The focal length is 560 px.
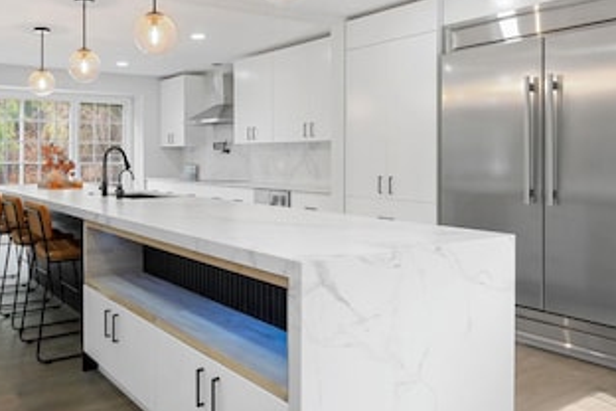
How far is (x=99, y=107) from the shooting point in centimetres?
788

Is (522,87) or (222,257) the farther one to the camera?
(522,87)

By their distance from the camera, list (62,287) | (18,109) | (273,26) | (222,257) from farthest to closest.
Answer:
(18,109), (273,26), (62,287), (222,257)

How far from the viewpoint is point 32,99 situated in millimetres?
7161

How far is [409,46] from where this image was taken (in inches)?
178

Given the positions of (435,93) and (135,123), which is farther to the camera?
(135,123)

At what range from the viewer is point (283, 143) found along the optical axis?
665 cm

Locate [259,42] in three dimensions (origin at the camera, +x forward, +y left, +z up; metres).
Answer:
(6.00, 0.54, 1.78)

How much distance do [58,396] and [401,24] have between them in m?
3.60

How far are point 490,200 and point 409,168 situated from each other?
2.19 feet

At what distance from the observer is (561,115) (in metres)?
3.78

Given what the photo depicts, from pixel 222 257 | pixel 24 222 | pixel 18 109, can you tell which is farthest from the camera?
pixel 18 109

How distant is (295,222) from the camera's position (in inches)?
93.1

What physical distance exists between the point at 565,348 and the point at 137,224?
290cm

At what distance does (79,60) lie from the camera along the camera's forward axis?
3.94 m

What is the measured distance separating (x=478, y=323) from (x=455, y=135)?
244 cm

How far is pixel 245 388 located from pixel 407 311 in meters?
0.55

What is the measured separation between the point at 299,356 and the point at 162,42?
2122mm

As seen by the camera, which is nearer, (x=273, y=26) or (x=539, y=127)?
(x=539, y=127)

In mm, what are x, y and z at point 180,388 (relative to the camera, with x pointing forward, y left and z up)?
(2124, 488, -676)

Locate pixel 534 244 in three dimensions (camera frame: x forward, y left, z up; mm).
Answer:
(3986, -1412, -224)

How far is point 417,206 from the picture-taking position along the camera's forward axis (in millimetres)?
4578

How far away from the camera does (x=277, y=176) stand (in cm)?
714
